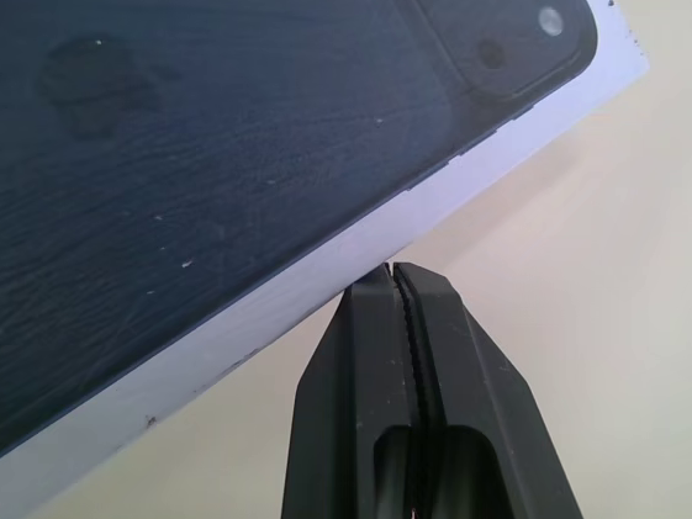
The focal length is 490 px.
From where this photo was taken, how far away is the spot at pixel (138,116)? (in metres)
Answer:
The estimated depth of the spot at pixel (138,116) from the camera is 0.081 metres.
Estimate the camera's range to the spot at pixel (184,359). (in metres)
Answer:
From the lens, the spot at pixel (184,359) is about 0.080 metres away.
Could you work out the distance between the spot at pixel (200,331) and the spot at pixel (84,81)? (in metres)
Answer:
distance from the spot at pixel (200,331) to the spot at pixel (84,81) is roughly 0.045 metres
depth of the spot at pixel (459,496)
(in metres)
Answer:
The camera is separated from the spot at pixel (459,496) by 0.063 metres.
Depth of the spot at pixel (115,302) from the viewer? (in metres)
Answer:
From the lens, the spot at pixel (115,302) is about 0.078 metres away.
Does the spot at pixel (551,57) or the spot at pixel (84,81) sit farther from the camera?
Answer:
Of the spot at pixel (551,57) and the spot at pixel (84,81), the camera is farther from the spot at pixel (551,57).
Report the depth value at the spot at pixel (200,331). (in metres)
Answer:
The depth at the spot at pixel (200,331) is 0.081 metres.
